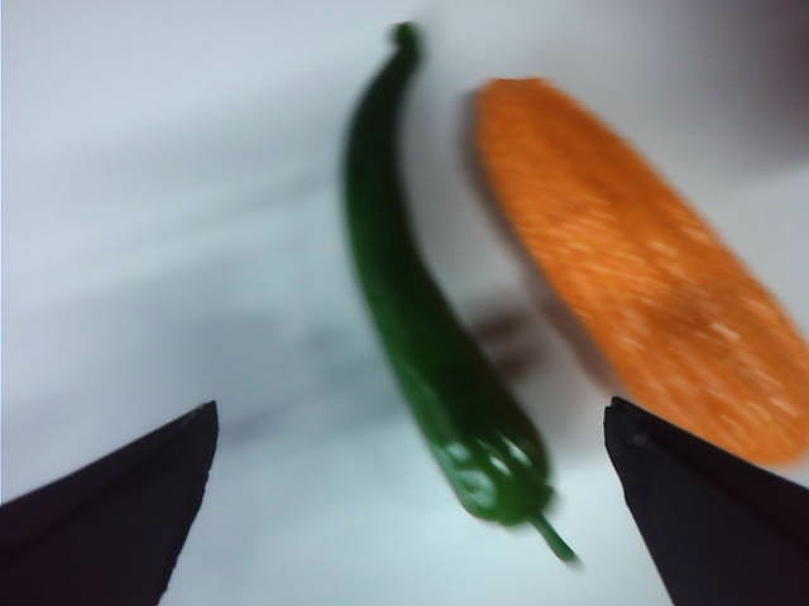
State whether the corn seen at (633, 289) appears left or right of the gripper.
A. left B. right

B

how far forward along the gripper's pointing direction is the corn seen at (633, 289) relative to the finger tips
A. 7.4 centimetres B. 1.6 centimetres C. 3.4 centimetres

C

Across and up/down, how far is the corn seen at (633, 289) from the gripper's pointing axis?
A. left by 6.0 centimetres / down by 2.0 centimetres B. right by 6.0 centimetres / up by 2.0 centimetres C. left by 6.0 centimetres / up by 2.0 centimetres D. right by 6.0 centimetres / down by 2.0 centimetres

B

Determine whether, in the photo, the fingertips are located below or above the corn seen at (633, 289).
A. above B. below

B

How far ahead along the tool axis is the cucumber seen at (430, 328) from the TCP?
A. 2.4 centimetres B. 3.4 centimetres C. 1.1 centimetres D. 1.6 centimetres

B

